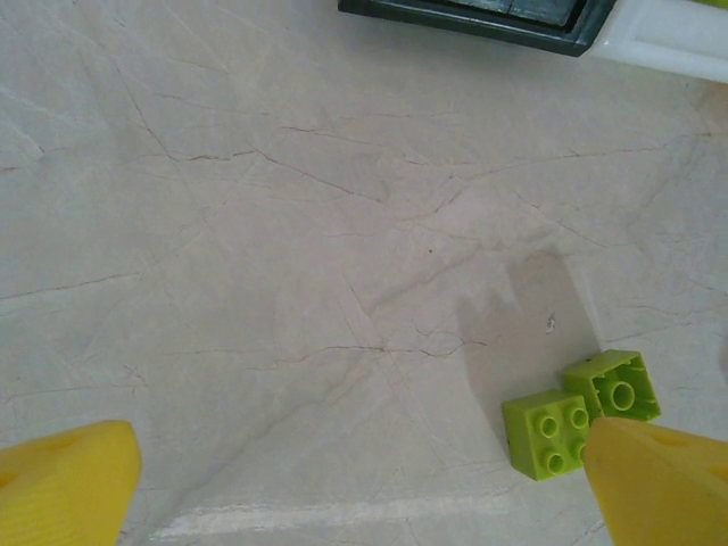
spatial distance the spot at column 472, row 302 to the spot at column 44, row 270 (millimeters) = 181
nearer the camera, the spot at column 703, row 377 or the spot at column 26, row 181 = spot at column 26, row 181
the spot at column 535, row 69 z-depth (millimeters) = 235
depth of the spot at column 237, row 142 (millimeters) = 192
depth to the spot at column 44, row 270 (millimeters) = 169
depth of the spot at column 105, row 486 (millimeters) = 82
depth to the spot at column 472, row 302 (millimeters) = 213
